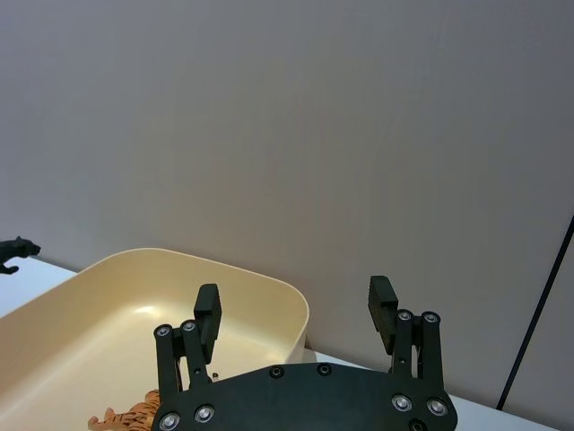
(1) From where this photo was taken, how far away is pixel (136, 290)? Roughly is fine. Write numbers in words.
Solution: Forty-three centimetres.
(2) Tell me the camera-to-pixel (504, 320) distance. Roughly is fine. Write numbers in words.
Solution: Thirty-one centimetres.
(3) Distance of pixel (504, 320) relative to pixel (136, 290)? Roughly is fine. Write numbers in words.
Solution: Forty centimetres.
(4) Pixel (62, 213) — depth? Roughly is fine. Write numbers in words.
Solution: Forty-seven centimetres.
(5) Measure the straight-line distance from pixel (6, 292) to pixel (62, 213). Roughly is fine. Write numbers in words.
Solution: Twelve centimetres.
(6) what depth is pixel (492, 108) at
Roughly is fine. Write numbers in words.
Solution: Twenty-six centimetres.
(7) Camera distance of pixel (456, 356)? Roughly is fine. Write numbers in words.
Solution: Thirty-four centimetres.
